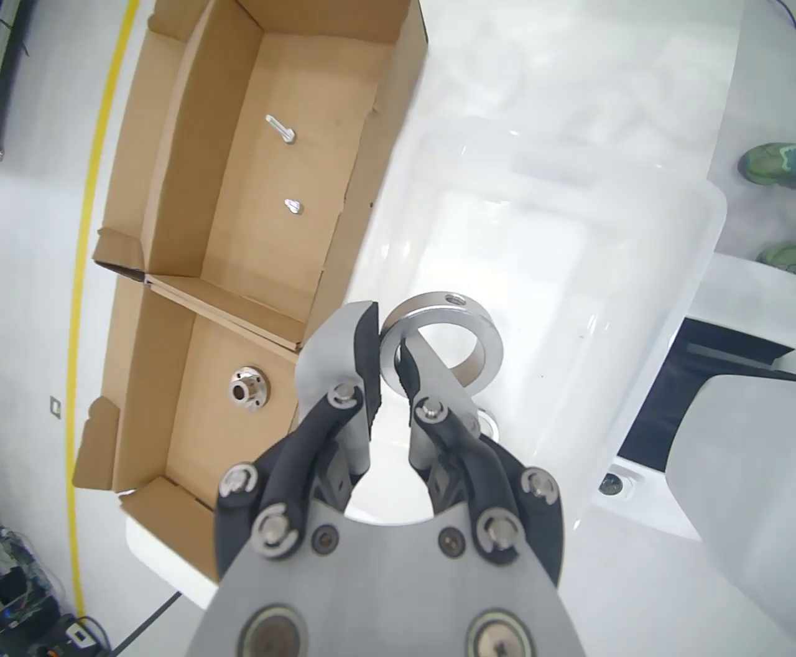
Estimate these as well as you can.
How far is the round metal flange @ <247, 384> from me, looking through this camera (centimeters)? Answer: 35 cm.
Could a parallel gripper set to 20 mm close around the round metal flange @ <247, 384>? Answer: No.
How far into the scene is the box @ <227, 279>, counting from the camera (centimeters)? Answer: 37 cm.
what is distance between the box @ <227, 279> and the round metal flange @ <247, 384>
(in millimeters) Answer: 135 mm.
